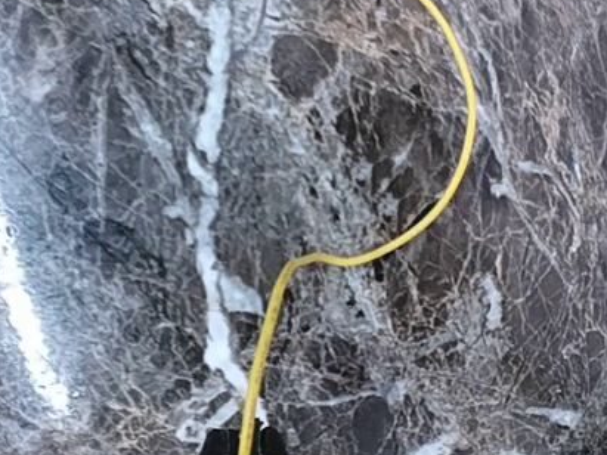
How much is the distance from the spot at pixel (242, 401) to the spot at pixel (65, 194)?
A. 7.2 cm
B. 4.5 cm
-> A
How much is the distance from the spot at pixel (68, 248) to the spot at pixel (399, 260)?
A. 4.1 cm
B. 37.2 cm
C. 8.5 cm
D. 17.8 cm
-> C
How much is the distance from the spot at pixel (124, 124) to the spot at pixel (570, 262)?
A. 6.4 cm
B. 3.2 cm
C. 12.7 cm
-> C
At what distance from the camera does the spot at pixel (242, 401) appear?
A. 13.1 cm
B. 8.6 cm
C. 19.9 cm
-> A
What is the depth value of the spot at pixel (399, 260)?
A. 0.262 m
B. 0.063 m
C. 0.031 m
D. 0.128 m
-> D
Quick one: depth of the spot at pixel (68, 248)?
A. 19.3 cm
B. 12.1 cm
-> B
